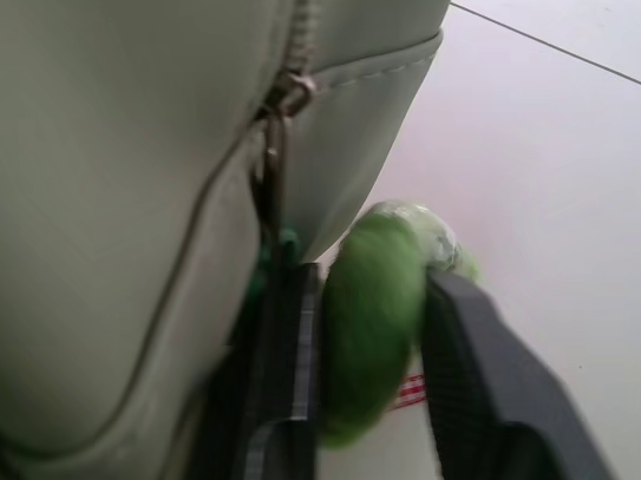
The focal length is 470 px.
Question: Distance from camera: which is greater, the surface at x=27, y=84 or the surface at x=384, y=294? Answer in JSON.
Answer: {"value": "surface at x=384, y=294"}

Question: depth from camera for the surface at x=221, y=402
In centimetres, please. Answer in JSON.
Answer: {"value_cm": 6}

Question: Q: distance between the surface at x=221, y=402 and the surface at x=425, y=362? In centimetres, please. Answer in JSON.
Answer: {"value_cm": 4}

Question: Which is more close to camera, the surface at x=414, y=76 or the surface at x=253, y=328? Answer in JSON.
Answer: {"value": "surface at x=253, y=328"}

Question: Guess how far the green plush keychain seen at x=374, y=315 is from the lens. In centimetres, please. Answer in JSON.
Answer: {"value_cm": 8}

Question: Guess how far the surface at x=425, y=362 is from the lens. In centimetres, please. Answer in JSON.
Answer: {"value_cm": 8}

